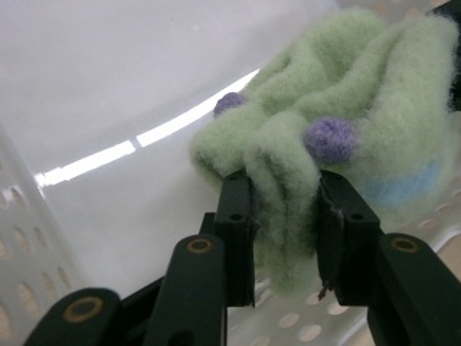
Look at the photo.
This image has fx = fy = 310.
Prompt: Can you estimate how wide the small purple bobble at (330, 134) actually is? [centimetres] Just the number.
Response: 1.4

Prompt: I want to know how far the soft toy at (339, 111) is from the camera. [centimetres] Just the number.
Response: 9.1

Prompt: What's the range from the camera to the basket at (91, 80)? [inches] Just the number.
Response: 5.4

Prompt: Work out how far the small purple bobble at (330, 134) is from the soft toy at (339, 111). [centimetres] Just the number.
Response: 0.9

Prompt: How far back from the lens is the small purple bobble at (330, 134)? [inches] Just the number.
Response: 3.4

